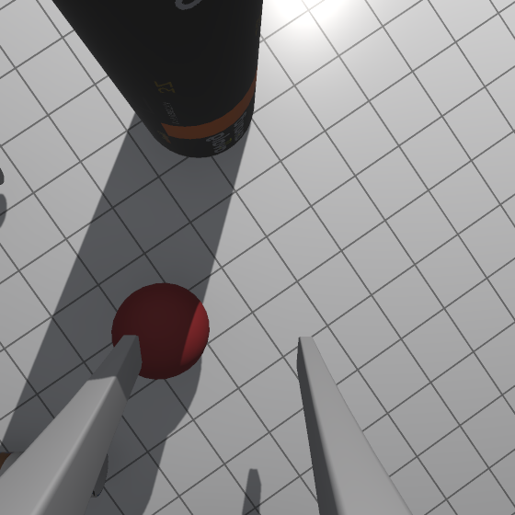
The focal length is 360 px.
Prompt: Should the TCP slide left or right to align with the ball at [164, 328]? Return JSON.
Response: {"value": "left"}

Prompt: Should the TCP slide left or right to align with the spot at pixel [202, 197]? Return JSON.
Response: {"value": "left"}

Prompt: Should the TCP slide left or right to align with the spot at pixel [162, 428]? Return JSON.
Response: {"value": "left"}

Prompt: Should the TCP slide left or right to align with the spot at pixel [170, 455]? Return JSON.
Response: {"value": "left"}

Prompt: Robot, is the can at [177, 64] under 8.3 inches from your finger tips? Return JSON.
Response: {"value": true}

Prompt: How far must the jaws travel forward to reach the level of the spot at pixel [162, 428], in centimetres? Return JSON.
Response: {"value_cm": 2.8}

